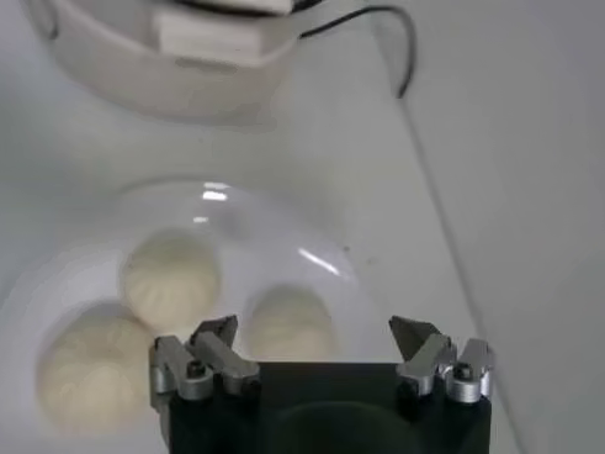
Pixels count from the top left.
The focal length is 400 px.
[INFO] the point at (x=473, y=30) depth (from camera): 49.8 centimeters
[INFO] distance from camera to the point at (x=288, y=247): 39.0 centimeters
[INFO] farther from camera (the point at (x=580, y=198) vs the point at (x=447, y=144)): the point at (x=447, y=144)
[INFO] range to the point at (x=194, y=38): 28.8 centimeters
